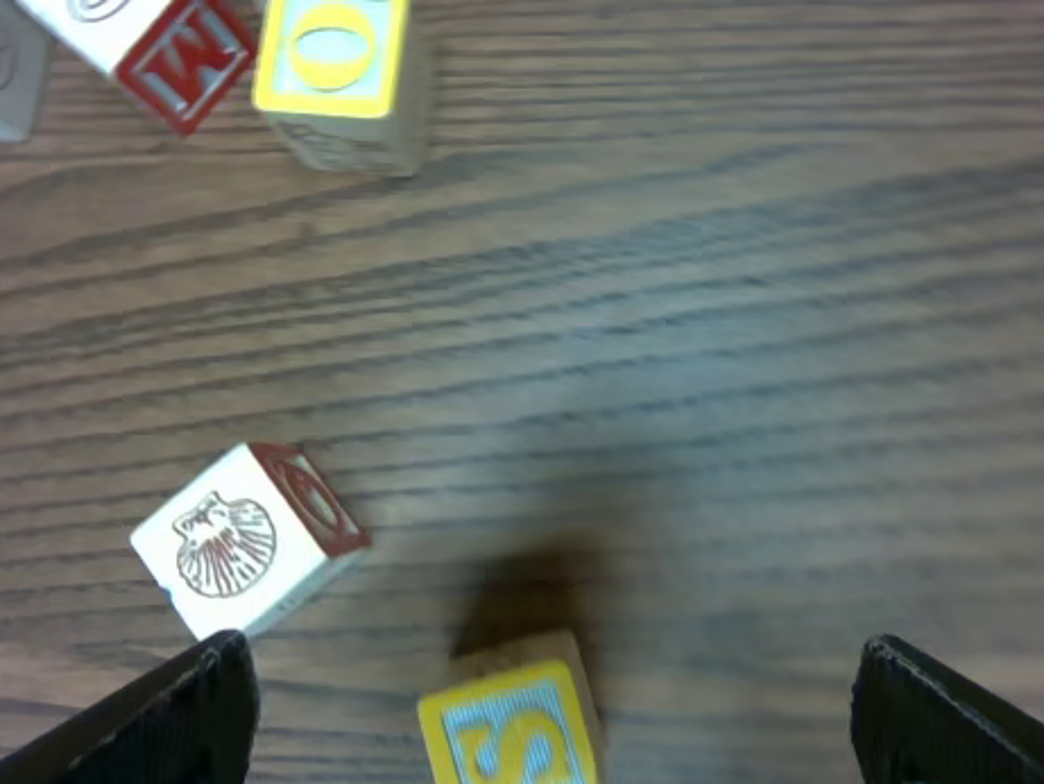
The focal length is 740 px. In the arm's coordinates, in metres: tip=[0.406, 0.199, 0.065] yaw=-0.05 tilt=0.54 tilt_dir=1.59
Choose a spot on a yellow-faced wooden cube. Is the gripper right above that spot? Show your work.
Yellow-faced wooden cube: pixel (508, 723)
Going straight down, the gripper lands at: (564, 593)
Offset right in the image ~ -0.009 m
Offset up in the image ~ -0.019 m
Image right, in the arm's axes = (cos(yaw), sin(yaw)) = (cos(-0.05), sin(-0.05)) = (0.999, -0.050)
Image up, in the arm's axes = (-sin(yaw), cos(yaw)) = (0.050, 0.999)
Move = offset right * image right + offset up * image up = -0.009 * (0.999, -0.050) + (-0.019) * (0.050, 0.999) = (-0.010, -0.019) m
Goal = tip + move = (0.406, 0.199) + (-0.010, -0.019) = (0.396, 0.180) m
Length of the move = sqrt((-0.010)**2 + (-0.019)**2) = 0.021 m
Lined up (within 0.02 m)? 0.021 >= 0.02, so no
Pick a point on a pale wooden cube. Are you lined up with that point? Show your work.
Pale wooden cube: pixel (247, 542)
Going straight down, the gripper lands at: (564, 593)
Offset right in the image ~ -0.061 m
Offset up in the image ~ 0.012 m
Image right, in the arm's axes = (cos(yaw), sin(yaw)) = (cos(-0.05), sin(-0.05)) = (0.999, -0.050)
Image up, in the arm's axes = (-sin(yaw), cos(yaw)) = (0.050, 0.999)
Move = offset right * image right + offset up * image up = -0.061 * (0.999, -0.050) + 0.012 * (0.050, 0.999) = (-0.060, 0.015) m
Goal = tip + move = (0.406, 0.199) + (-0.060, 0.015) = (0.346, 0.214) m
Length of the move = sqrt((-0.060)**2 + 0.015**2) = 0.062 m
Lined up (within 0.02 m)? 0.062 >= 0.02, so no
